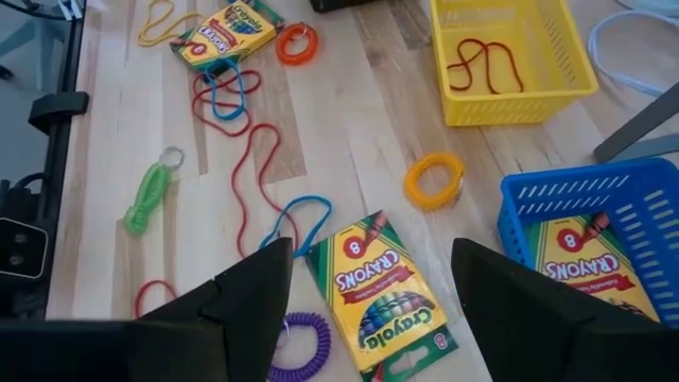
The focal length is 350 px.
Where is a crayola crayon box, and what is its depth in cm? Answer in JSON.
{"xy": [387, 312], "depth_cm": 24.7}
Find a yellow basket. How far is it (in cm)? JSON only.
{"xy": [528, 24], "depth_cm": 34.3}
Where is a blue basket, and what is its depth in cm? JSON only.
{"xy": [626, 189], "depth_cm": 24.5}
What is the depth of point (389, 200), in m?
0.297
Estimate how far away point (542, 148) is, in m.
0.304
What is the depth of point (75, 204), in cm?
32.1
